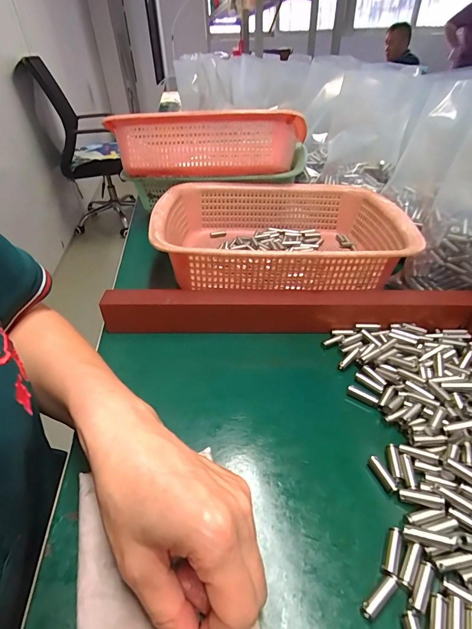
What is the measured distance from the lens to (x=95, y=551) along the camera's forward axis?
0.189m

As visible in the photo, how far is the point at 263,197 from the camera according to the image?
503 mm

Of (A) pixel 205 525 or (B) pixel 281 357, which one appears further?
(B) pixel 281 357

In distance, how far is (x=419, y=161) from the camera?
0.450m

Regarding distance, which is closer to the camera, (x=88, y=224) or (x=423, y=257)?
(x=423, y=257)

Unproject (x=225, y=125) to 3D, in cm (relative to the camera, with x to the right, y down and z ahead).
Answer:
(-1.5, -25.4, 45.5)

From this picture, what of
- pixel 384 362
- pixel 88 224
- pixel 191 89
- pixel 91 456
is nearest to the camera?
pixel 91 456

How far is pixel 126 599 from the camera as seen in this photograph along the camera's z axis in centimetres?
17.4

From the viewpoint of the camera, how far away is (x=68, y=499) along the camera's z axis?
22.0cm

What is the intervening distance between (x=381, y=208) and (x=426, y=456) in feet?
1.075

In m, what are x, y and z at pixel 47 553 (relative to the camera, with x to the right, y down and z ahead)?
(-0.109, 0.139, 0.197)

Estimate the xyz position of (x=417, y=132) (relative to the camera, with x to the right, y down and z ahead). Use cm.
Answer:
(24.5, -24.5, 45.6)

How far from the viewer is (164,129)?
462 mm

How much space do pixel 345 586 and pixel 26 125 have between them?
223.5cm

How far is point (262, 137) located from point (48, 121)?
218.3 cm

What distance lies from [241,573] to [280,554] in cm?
6.7

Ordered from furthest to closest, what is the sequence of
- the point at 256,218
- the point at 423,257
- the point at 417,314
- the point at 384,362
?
the point at 256,218 → the point at 423,257 → the point at 417,314 → the point at 384,362

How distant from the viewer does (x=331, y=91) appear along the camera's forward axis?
634 mm

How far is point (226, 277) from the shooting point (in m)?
0.362

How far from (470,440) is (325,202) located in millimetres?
375

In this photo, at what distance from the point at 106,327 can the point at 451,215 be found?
0.384 meters

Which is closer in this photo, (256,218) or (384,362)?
(384,362)

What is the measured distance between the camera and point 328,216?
517 mm
